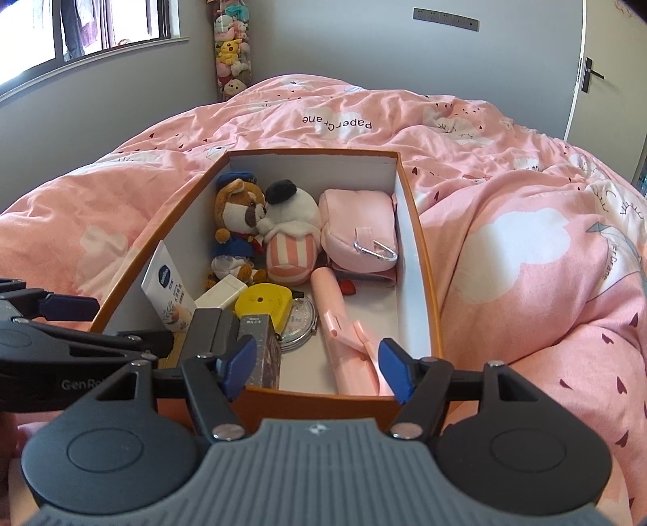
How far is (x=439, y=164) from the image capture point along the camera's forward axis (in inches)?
21.30

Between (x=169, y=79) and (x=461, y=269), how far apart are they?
2080mm

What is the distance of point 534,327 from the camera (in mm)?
190

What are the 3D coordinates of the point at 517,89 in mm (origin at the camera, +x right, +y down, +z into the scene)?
(1280, -1185, 1373)

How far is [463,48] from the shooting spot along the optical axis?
1.368 meters

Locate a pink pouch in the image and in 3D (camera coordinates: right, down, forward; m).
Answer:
(356, 226), at (0.039, -0.049, 0.313)

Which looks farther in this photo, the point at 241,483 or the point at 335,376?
the point at 335,376

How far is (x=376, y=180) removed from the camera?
0.361m

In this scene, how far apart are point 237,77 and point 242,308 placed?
2.261 metres

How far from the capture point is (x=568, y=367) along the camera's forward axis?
0.156 meters

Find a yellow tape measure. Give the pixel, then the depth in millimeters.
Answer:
(265,304), 280 millimeters

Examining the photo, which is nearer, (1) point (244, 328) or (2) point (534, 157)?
(1) point (244, 328)

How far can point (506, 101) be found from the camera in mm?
1463

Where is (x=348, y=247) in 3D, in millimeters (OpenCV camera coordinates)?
(28, -25, 294)

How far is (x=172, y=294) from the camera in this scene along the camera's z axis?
21.9 centimetres

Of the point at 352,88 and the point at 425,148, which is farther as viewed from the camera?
the point at 352,88

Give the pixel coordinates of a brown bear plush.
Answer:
(237,226)

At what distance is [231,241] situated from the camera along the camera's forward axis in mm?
313

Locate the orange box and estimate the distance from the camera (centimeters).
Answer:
(420, 259), 20.9 centimeters

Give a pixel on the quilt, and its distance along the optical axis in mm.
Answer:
(525, 226), 241 mm

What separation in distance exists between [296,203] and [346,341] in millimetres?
158

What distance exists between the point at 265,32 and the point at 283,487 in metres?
2.497

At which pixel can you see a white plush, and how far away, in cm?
[289, 239], 31.2 cm
